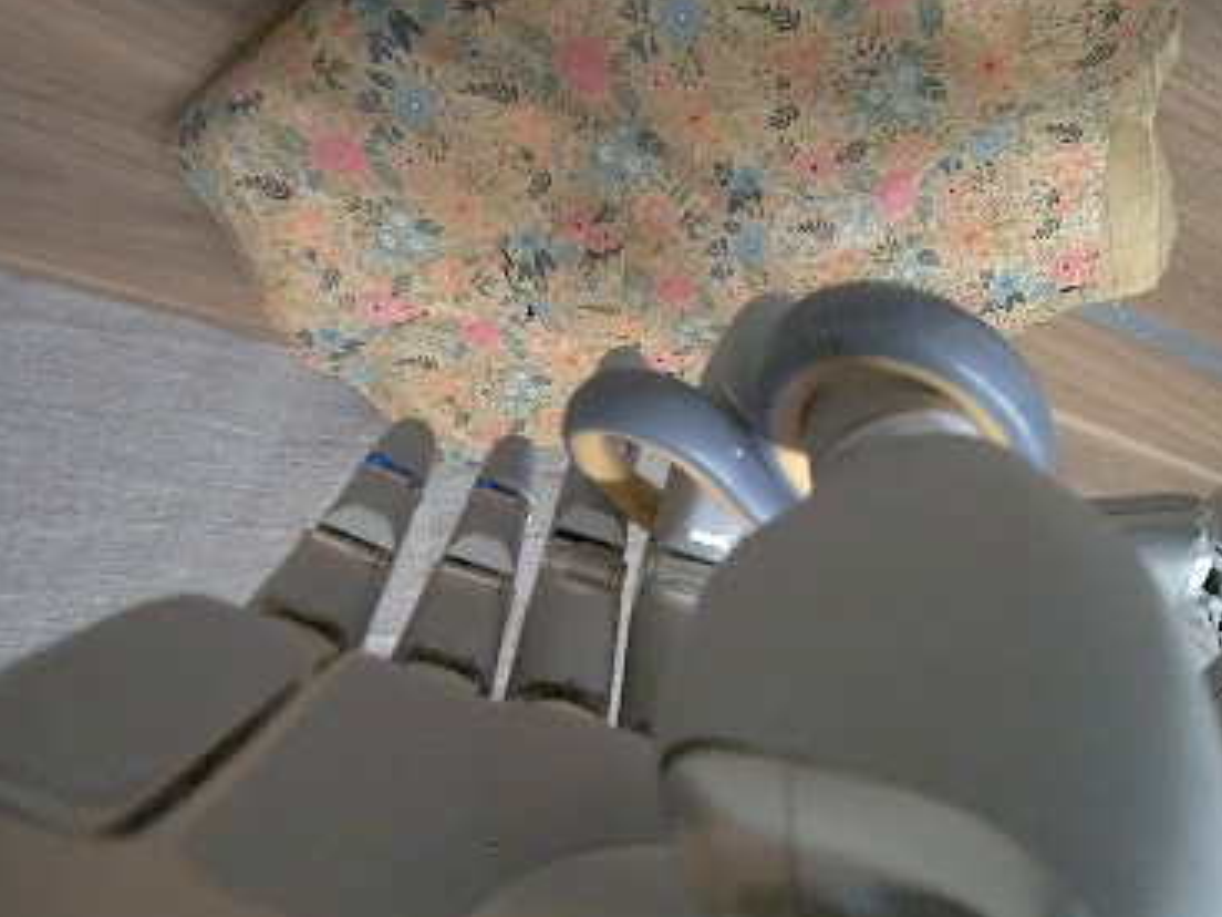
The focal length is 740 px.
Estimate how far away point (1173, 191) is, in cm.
42.1
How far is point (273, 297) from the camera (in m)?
0.38
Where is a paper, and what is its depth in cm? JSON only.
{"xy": [725, 104], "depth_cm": 31.4}
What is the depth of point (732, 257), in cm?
37.5
